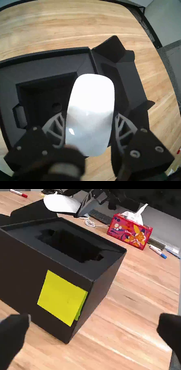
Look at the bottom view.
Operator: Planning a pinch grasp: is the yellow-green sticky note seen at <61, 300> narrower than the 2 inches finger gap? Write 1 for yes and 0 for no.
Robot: 0
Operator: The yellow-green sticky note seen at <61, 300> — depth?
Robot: approximately 35.4 centimetres
